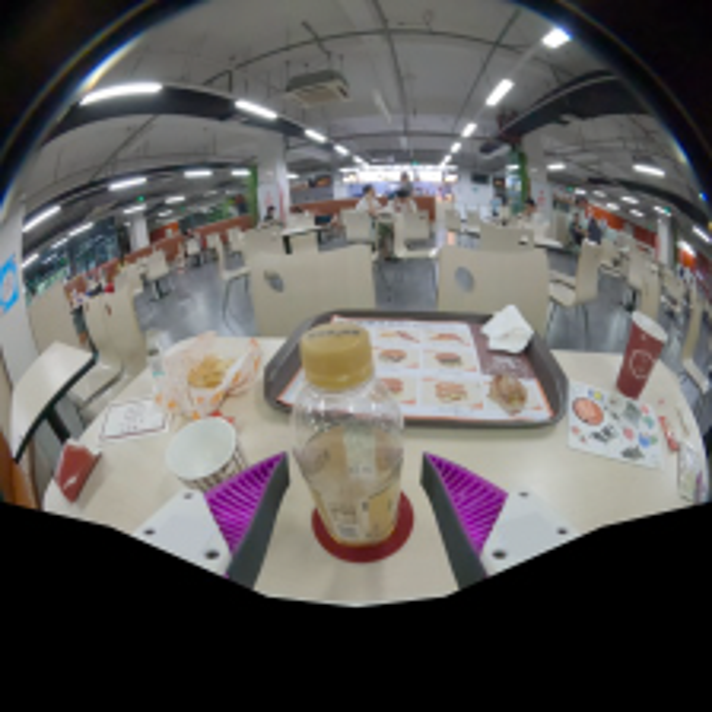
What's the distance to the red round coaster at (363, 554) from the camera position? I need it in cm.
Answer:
18.2 centimeters
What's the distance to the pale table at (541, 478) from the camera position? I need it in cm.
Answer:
21.7 centimeters
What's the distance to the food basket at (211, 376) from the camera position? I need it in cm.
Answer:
36.5 centimeters
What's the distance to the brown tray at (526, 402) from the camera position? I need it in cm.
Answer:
31.2 centimeters
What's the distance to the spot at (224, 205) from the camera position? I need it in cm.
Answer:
615.3 centimeters
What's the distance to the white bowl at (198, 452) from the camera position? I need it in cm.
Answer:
23.1 centimeters
